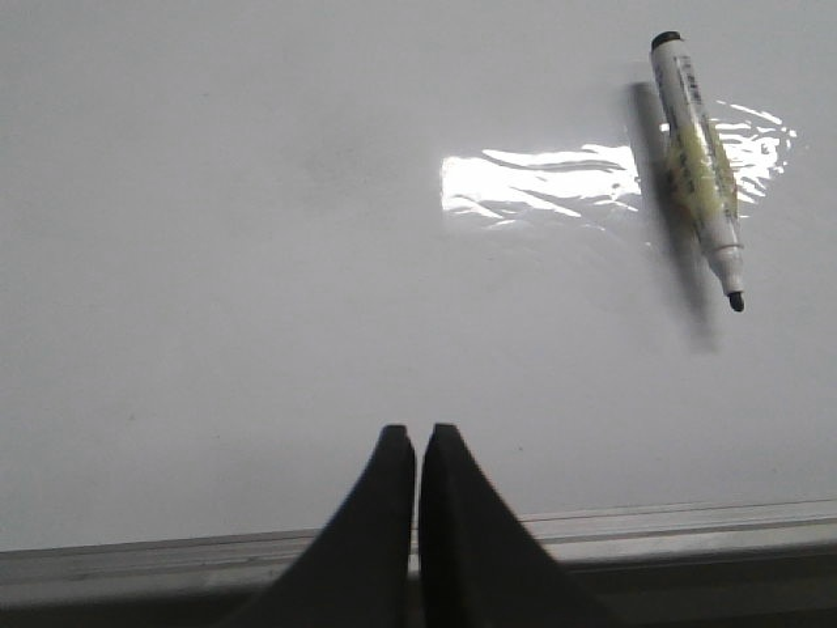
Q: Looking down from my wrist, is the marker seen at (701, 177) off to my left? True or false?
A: false
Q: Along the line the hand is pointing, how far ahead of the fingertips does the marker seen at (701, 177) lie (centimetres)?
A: 16.3 cm
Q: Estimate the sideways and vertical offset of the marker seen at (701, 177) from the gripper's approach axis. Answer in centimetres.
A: 11.7 cm to the right; 2.2 cm up
